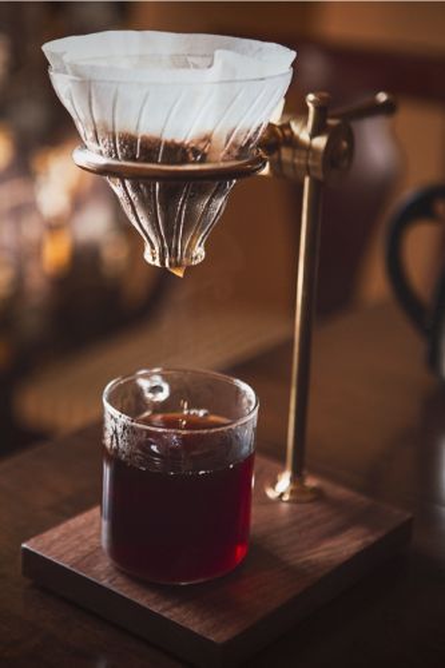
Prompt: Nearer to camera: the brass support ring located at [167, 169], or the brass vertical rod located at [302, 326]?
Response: Should be the brass support ring.

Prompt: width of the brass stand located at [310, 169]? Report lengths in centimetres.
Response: Maybe 12.5 cm.

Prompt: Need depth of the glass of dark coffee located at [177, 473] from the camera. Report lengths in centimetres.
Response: That's 87.9 cm.

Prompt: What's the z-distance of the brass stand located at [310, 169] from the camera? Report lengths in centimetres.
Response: Roughly 94.2 cm.

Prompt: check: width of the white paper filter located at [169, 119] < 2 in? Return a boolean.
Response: false

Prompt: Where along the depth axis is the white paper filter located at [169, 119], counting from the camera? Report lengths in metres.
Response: About 0.821 m from the camera.

